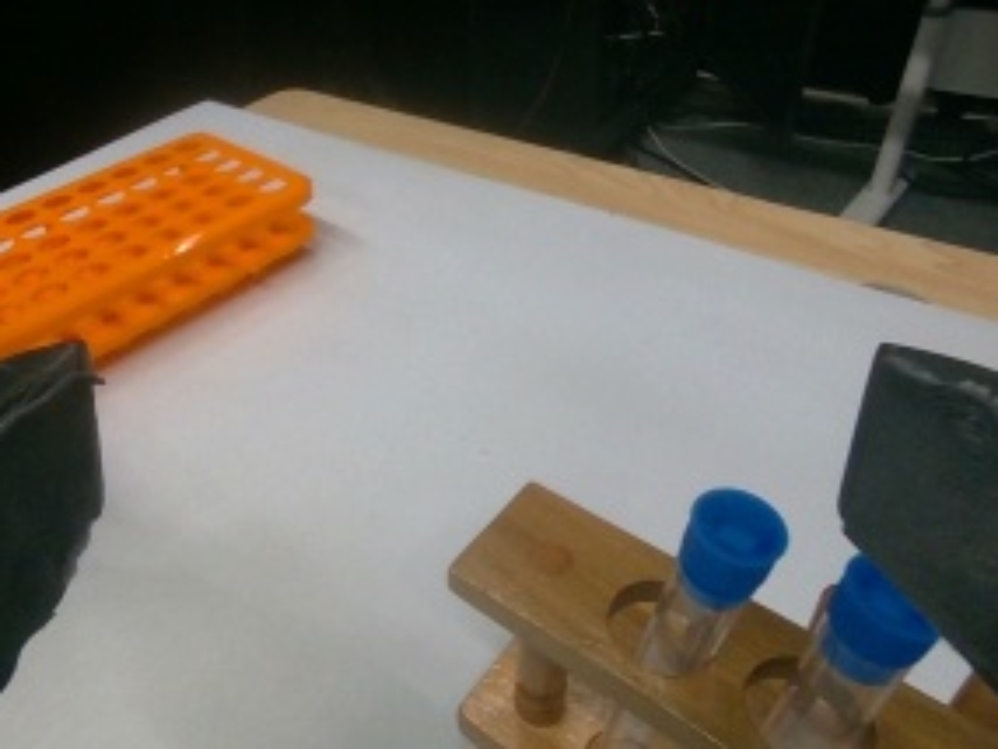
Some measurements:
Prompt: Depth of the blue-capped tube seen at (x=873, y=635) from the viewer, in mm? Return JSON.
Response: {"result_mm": 123}

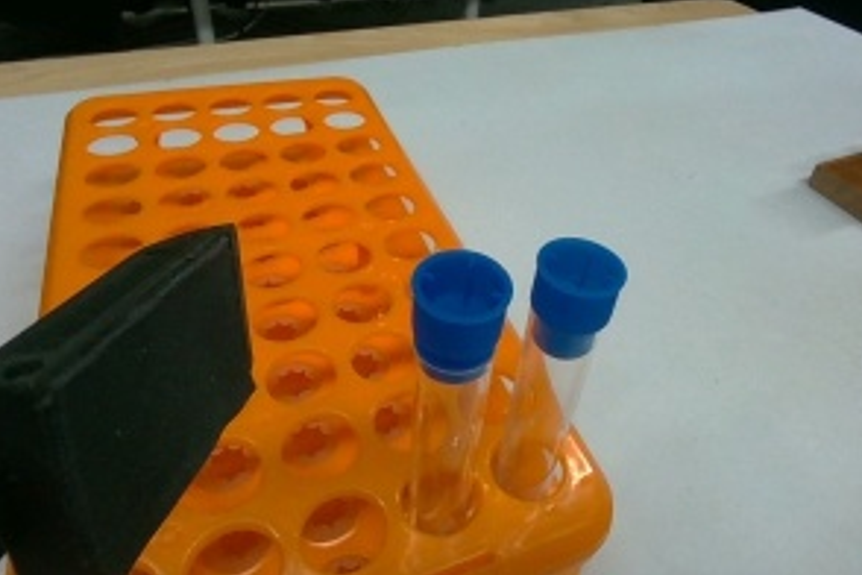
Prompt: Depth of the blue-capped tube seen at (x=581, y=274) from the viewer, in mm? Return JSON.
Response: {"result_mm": 118}

